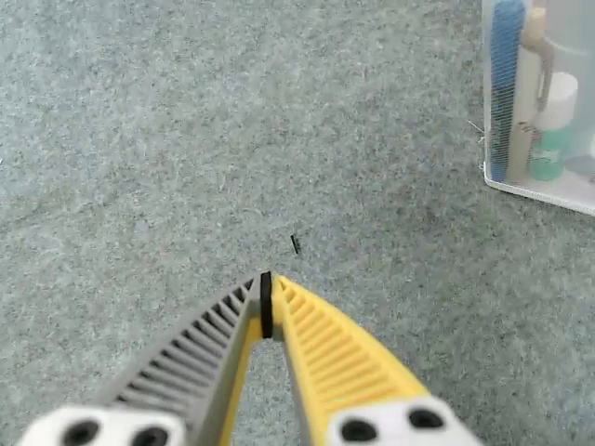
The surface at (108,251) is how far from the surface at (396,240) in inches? 7.5
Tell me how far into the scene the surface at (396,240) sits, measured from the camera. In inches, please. 10.8
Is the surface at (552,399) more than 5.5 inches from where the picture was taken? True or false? True.
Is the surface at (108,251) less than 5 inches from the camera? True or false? False.
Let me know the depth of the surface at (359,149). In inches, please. 11.4
